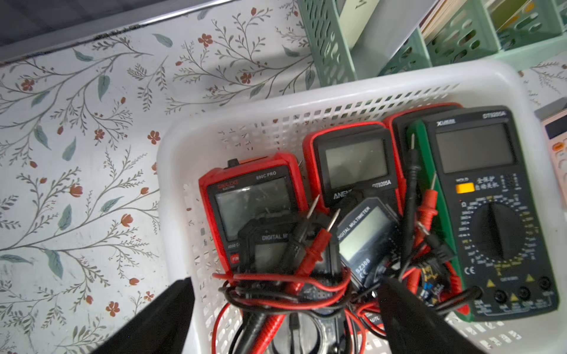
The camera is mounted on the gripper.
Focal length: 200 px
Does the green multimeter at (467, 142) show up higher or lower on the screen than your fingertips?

higher

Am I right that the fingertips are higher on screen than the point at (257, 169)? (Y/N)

N

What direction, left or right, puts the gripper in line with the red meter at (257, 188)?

left

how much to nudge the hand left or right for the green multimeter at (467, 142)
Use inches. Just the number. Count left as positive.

-6.6

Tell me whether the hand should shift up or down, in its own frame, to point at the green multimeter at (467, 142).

up

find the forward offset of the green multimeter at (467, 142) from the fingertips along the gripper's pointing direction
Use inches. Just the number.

4.4

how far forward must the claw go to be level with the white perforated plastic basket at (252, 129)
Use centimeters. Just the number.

12.7

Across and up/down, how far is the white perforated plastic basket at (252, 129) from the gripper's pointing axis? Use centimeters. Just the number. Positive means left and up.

[+2.9, +4.0]

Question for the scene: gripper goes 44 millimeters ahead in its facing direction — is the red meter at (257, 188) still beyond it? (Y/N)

Y

